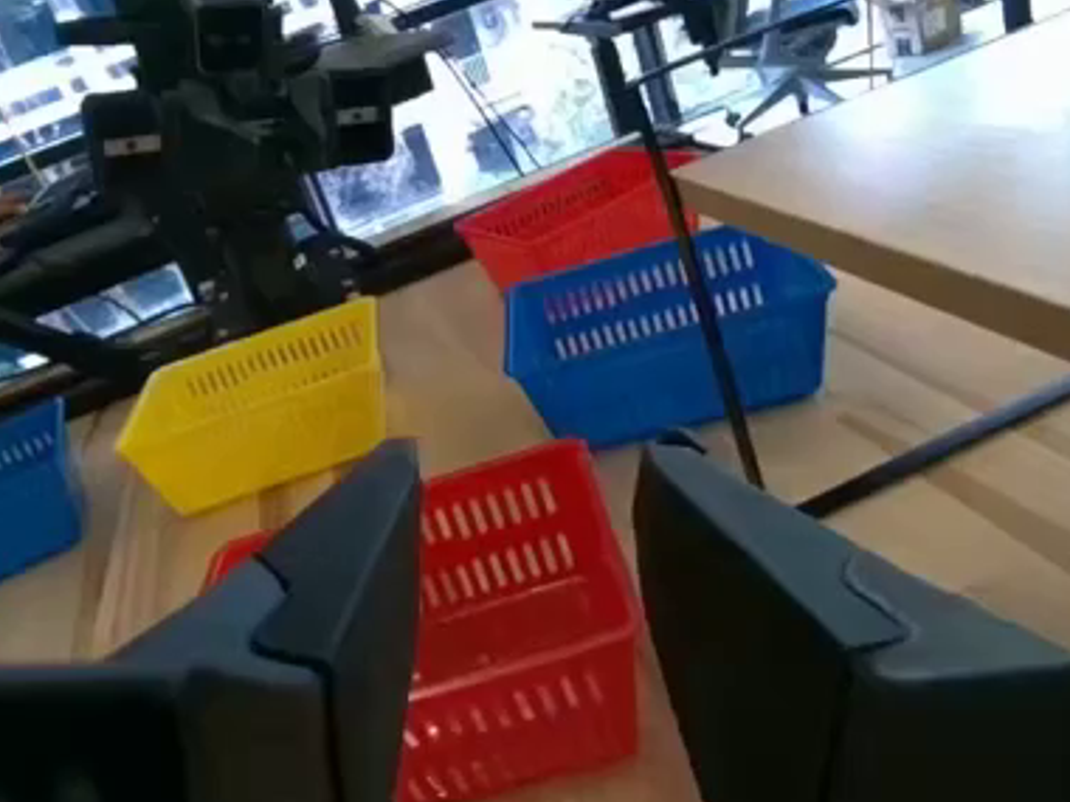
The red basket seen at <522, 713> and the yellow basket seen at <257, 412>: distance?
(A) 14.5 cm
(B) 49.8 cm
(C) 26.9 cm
(C)

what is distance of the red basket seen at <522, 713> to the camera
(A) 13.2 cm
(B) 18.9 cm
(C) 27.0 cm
(C)

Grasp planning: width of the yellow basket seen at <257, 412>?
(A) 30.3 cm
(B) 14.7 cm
(B)

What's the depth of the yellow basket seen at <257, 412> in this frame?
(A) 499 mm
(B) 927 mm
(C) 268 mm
(A)

